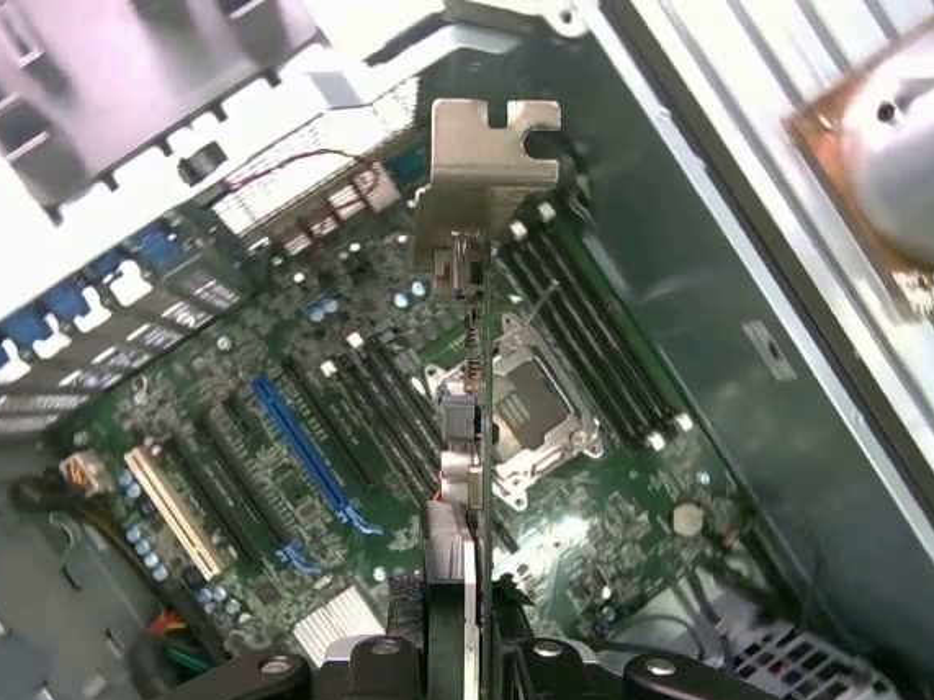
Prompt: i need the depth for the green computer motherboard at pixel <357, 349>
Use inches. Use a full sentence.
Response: From the viewpoint of this photo, the green computer motherboard at pixel <357, 349> is 14.8in away.

